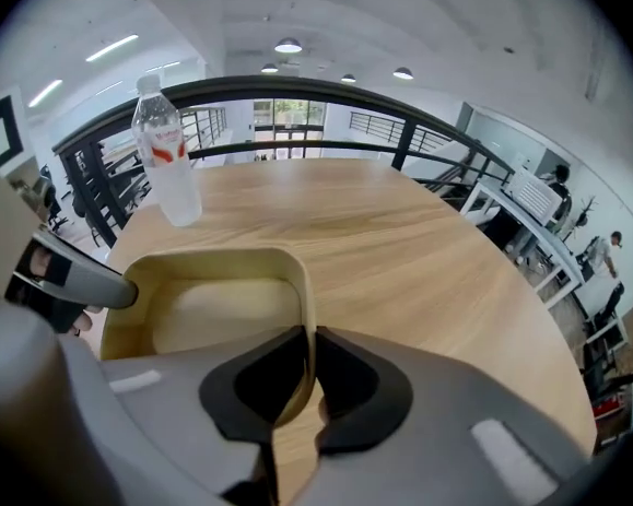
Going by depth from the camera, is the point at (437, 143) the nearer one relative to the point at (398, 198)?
No.
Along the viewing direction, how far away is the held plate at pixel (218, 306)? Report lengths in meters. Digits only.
0.129
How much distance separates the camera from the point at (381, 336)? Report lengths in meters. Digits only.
0.152
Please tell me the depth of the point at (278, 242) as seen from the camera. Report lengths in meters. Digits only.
0.226
